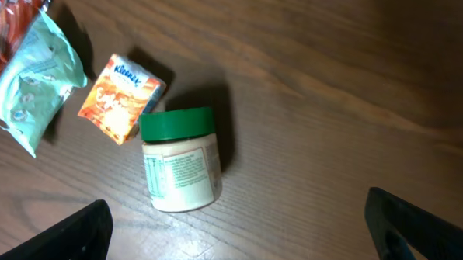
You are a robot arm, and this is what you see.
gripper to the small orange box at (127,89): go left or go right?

left

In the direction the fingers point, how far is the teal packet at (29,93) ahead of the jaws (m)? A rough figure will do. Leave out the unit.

0.15

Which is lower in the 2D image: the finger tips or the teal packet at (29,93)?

the finger tips

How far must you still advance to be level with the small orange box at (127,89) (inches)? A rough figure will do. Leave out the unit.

6

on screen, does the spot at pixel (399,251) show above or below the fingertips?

below

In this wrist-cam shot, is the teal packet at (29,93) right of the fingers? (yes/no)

no

